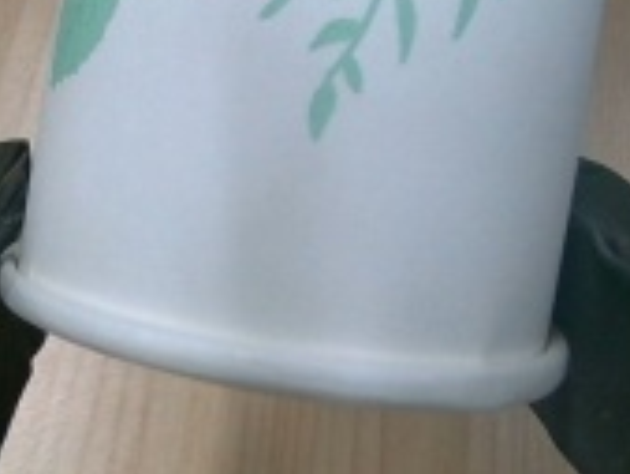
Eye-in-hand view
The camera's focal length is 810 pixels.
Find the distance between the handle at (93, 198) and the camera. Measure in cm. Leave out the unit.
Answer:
Not found
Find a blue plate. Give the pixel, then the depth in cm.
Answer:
Blue plate not visible
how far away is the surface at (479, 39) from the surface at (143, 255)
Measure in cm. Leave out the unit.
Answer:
3.0
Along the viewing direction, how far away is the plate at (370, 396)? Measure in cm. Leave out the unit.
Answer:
Plate not found
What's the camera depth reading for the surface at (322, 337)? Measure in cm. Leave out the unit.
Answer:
6.1
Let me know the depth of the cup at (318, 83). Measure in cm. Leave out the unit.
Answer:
5.8
